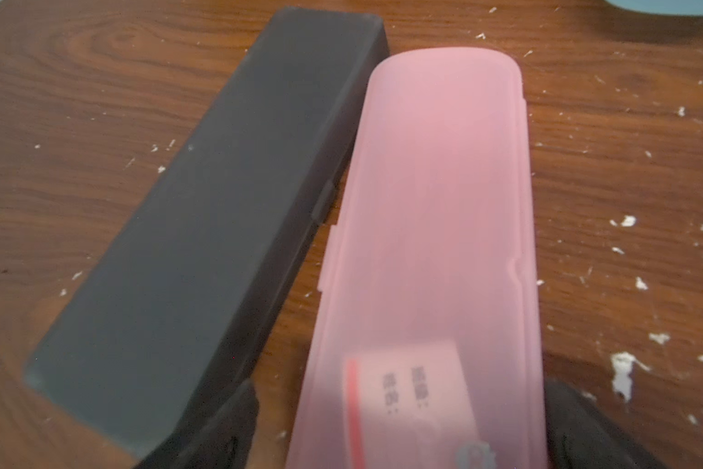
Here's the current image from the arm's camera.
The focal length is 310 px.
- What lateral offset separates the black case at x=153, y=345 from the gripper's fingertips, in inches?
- Left: 3.3 in.
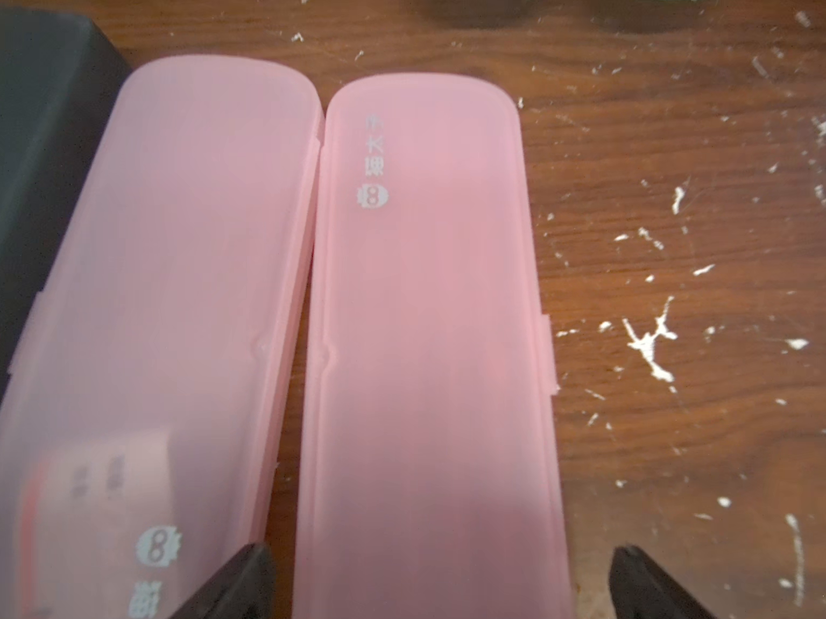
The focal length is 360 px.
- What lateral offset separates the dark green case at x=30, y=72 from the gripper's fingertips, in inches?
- Left: 5.6 in.
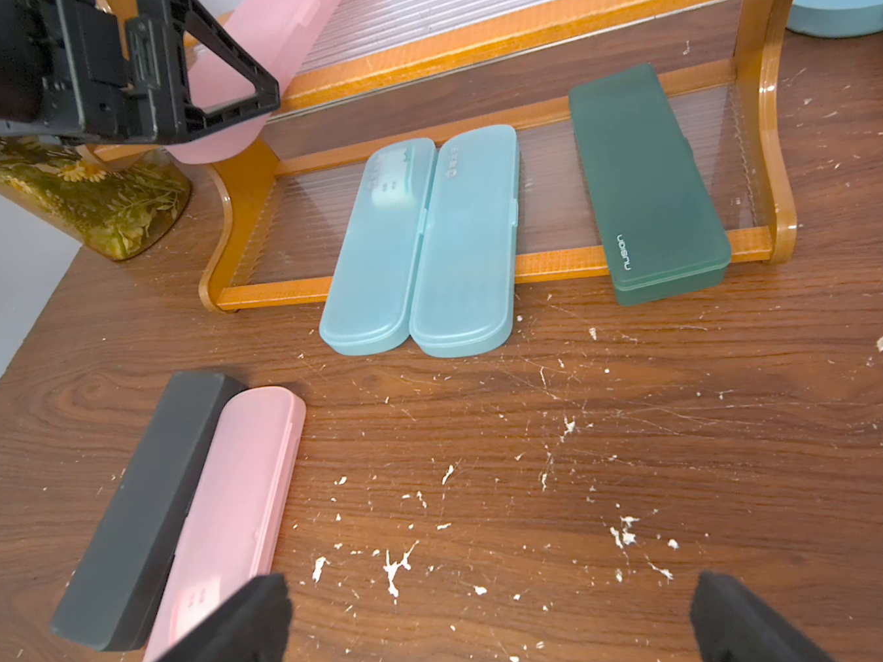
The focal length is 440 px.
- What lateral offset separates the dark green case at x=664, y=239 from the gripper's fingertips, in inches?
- Right: 4.8 in.
